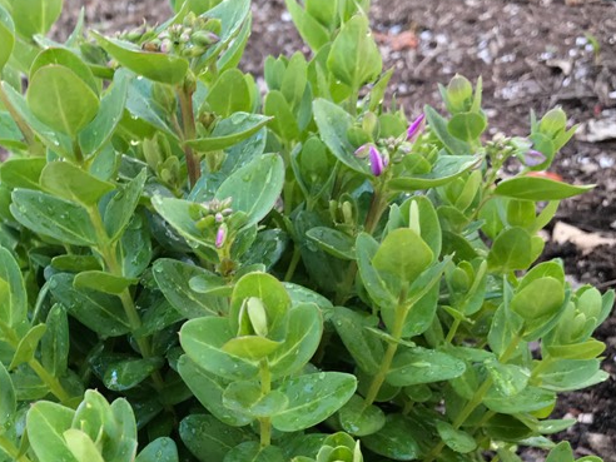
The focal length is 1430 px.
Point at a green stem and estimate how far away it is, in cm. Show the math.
Pixel: (391, 348)
Endpoints: (368, 407), (408, 288)
Size in pixels = √((408 − 368)² + (407 − 288)²) = 126 px
Physical size ≈ 4.6 cm
Distance from the camera = focal length × physical size ÷ size in pixels = 1430 × 4.6 ÷ 126 = 52.2 cm
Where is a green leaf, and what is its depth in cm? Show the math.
Pixel: (537, 188)
Endpoints: (495, 187), (594, 188)
Size in pixels = √((594 − 495)² + (188 − 187)²) = 99 px
Physical size ≈ 3.7 cm
Distance from the camera = focal length × physical size ÷ size in pixels = 1430 × 3.7 ÷ 99 = 53.4 cm
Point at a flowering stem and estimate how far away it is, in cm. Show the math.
Pixel: (188, 132)
Endpoints: (184, 84), (193, 185)
Size in pixels = √((193 − 184)² + (185 − 84)²) = 101 px
Physical size ≈ 3.7 cm
Distance from the camera = focal length × physical size ÷ size in pixels = 1430 × 3.7 ÷ 101 = 52.4 cm
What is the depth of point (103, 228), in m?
0.515
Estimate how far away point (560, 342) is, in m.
0.546
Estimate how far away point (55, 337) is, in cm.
53.9
